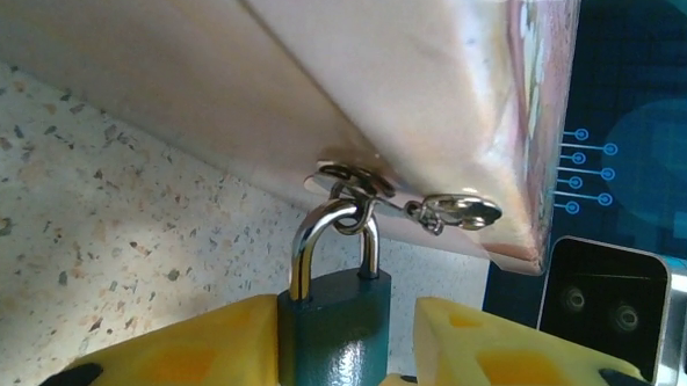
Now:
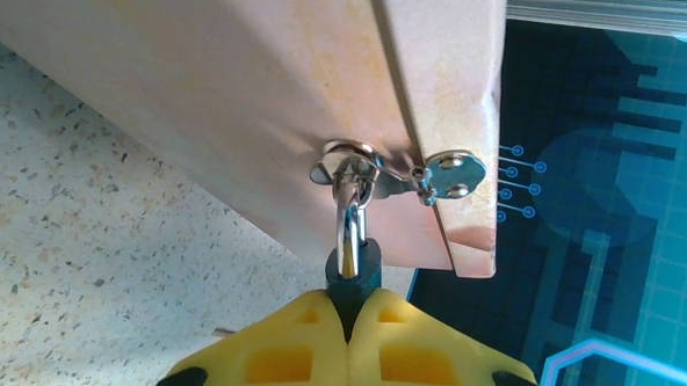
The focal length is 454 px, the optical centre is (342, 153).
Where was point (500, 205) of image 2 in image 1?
[570, 196]
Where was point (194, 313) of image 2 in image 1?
hidden
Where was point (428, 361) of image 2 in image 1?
on the gripper
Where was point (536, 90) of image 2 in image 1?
[593, 68]
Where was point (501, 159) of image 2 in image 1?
[565, 145]
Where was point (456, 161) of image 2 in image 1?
moved
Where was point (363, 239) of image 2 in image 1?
moved
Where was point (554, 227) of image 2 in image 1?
[637, 213]
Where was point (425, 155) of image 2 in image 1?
moved
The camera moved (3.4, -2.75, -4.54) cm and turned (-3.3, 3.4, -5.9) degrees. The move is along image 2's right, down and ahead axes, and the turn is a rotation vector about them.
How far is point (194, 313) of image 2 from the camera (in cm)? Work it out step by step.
In image 1: hidden, so can't triangulate
Estimated depth ≈ 22.3 cm
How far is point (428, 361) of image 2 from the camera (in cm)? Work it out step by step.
In image 1: it moves with the camera, so can't triangulate
Estimated depth ≈ 7.0 cm
